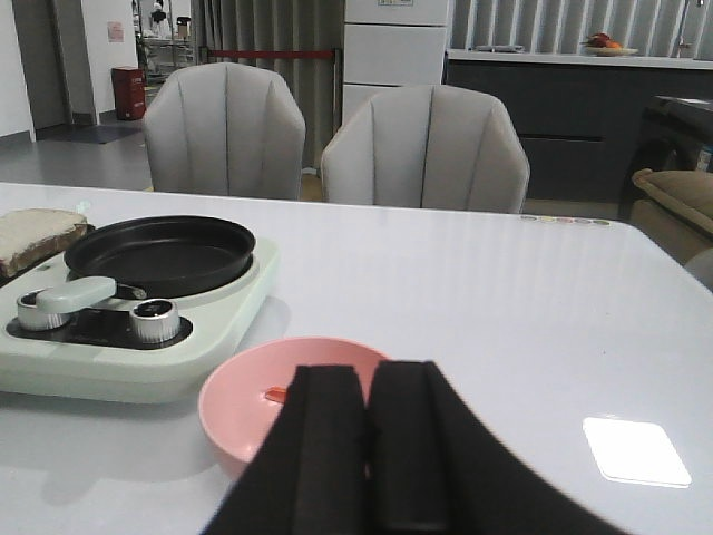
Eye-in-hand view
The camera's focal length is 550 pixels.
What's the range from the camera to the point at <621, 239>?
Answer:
80.2 centimeters
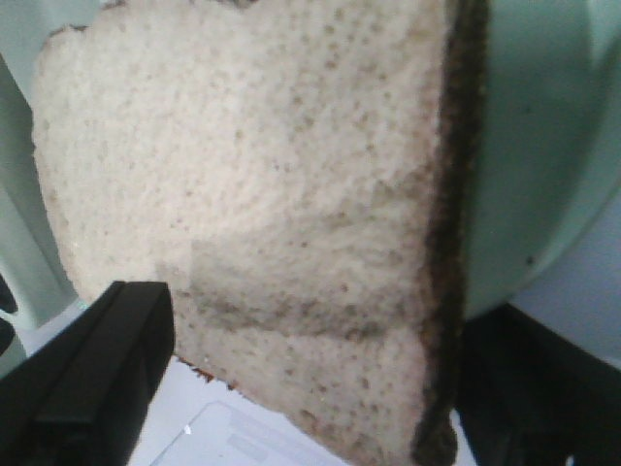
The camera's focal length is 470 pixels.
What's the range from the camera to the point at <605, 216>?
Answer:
9.4 centimeters
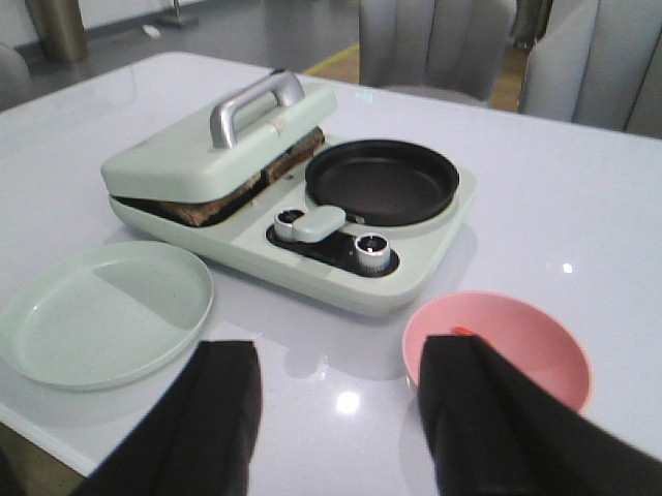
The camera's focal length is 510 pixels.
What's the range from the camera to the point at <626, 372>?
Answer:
43.1 centimeters
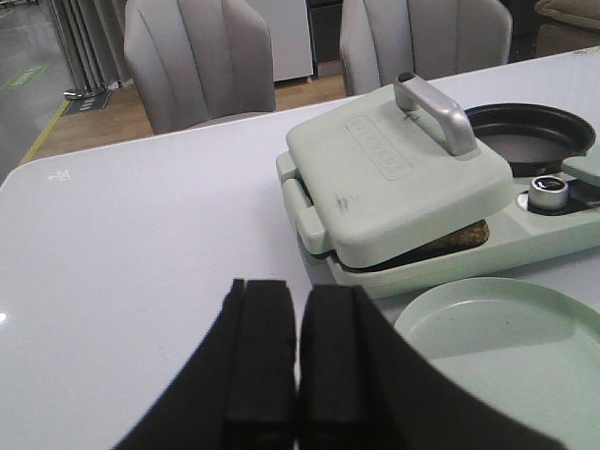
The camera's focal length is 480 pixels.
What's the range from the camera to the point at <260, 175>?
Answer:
71.6 centimeters
